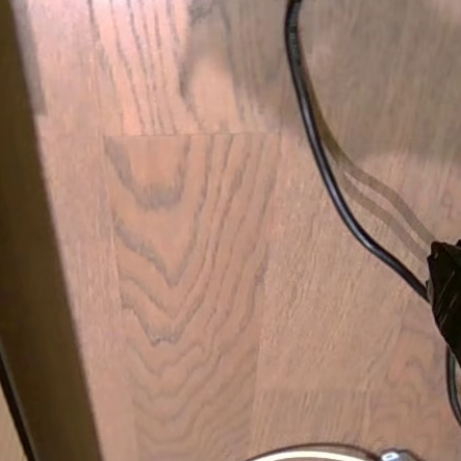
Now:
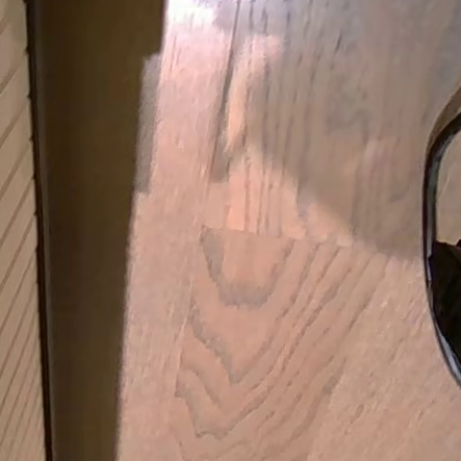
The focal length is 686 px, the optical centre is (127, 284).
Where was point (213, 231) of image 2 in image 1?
[115, 140]
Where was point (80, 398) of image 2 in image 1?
[38, 326]
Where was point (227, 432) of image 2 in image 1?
[179, 335]
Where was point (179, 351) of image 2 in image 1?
[114, 263]
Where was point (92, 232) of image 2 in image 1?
[6, 161]
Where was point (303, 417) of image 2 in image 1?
[244, 309]
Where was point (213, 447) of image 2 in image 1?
[171, 353]
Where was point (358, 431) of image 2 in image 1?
[298, 313]
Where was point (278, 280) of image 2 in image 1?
[185, 177]
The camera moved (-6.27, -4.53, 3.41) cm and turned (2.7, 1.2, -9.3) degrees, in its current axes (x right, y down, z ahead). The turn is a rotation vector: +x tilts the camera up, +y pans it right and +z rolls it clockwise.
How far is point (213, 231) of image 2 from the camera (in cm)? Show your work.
Same point in image 1: (115, 140)
Lens distortion: small
With the camera's turn undone = (115, 140) rotated by (-2.7, -1.2, 9.3) degrees = (121, 172)
Shift in x = 121 - 213 = -92 px
Pixels from centre = 121 - 127 = -6 px
Depth = (focal length · move right - pixels from centre · move ahead) / shift = (686 · (-6.27) - (-6) · 3.41) / (-92) = (-4301.22 - (-20.46)) / (-92) = -4280.76 / (-92) = 46.5 cm
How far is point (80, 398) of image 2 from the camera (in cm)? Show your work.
Same point in image 1: (38, 326)
Lens distortion: small
With the camera's turn undone = (38, 326) rotated by (-2.7, -1.2, 9.3) degrees = (15, 342)
Shift in x = 15 - 80 = -65 px
Pixels from centre = 15 - 127 = -112 px
Depth = (focal length · move right - pixels from centre · move ahead) / shift = (686 · (-6.27) - (-112) · 3.41) / (-65) = (-4301.22 - (-381.92)) / (-65) = -3919.3 / (-65) = 60.3 cm
